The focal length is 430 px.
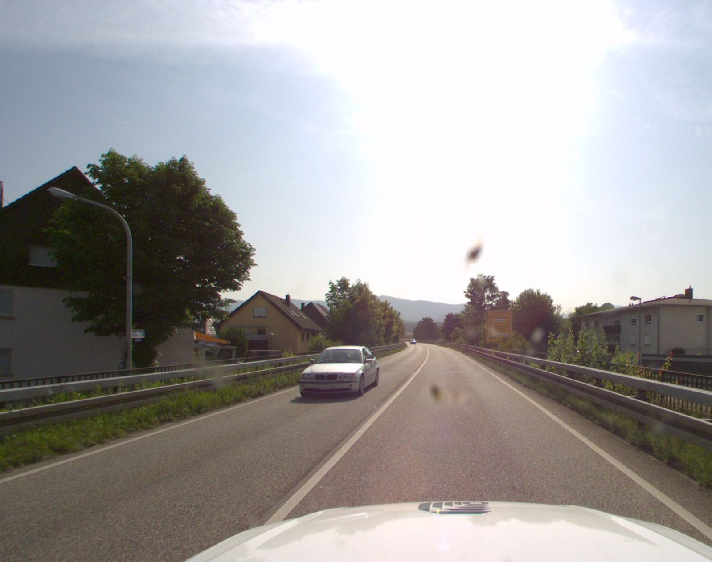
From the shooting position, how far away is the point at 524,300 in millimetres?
66563

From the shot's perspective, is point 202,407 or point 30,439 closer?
point 30,439

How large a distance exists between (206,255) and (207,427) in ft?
56.0

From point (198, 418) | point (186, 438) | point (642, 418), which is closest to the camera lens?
point (642, 418)

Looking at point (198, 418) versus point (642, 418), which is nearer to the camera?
point (642, 418)

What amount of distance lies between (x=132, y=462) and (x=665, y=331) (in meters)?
54.7

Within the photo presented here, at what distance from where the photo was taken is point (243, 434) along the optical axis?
7691mm

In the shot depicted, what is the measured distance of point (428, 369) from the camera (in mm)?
22779

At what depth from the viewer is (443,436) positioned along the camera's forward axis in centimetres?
649

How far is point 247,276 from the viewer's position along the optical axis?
2717cm

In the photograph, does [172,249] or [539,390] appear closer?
[539,390]

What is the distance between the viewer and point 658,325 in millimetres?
45208

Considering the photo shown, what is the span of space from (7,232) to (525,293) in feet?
200

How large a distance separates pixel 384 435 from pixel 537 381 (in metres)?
7.38

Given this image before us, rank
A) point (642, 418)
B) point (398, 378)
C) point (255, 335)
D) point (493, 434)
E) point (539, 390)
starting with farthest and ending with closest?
1. point (255, 335)
2. point (398, 378)
3. point (539, 390)
4. point (493, 434)
5. point (642, 418)

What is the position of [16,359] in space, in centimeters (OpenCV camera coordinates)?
(-1689, 425, 2607)

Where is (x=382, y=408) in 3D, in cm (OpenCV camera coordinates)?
(64, 284, 963)

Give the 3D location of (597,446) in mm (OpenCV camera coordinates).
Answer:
(3335, 2255, 5244)

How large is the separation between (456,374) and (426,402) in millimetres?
8850

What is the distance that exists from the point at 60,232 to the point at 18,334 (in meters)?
5.79

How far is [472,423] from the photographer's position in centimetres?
740

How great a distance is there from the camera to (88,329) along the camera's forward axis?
27757mm

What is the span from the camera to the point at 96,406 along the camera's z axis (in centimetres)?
811
